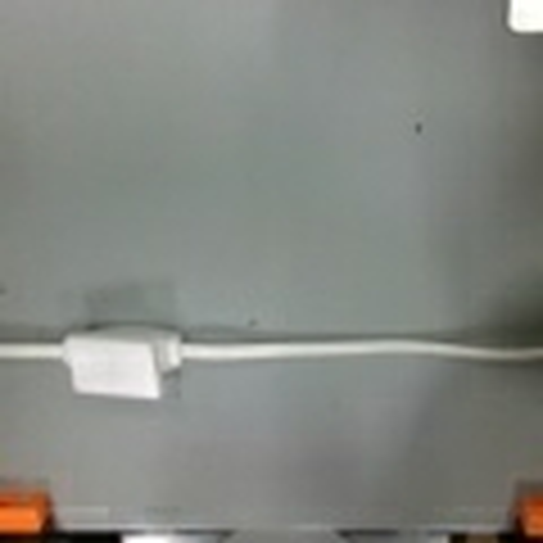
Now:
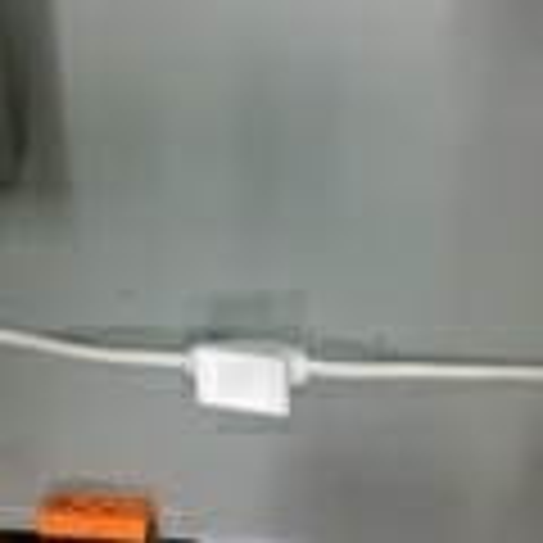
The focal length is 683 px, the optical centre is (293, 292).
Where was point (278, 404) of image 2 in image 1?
[149, 388]
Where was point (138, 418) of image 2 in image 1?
[26, 411]
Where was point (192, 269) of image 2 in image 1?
[63, 262]
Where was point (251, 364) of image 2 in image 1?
[121, 350]
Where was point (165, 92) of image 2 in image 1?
[18, 94]
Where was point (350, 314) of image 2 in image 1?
[219, 300]
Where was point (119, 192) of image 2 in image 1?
out of view
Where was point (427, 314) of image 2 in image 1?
[291, 297]
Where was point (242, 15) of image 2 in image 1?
[83, 19]
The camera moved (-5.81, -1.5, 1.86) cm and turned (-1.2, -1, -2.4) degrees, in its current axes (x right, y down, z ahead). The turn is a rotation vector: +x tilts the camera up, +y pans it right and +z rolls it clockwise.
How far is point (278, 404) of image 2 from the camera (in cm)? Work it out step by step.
In image 1: (149, 388)
Lens distortion: small
Without the rotation = (149, 388) rotated by (1.2, 1, 2.4) degrees = (158, 367)
Shift in x = 158 - 278 = -120 px
Pixels from centre = 158 - 293 = -135 px
Depth = (focal length × move right - pixels from centre × move ahead) / shift = (683 × (-5.81) - (-135) × 1.86) / (-120) = (-3968.23 - (-251.1)) / (-120) = -3717.13 / (-120) = 31.0 cm
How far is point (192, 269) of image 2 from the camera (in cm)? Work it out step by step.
In image 1: (63, 262)
Lens distortion: small
Without the rotation = (63, 262) rotated by (1.2, 1, 2.4) degrees = (78, 239)
Shift in x = 78 - 192 = -114 px
Pixels from centre = 78 - 293 = -215 px
Depth = (focal length × move right - pixels from centre × move ahead) / shift = (683 × (-5.81) - (-215) × 1.86) / (-114) = (-3968.23 - (-399.9)) / (-114) = -3568.33 / (-114) = 31.3 cm
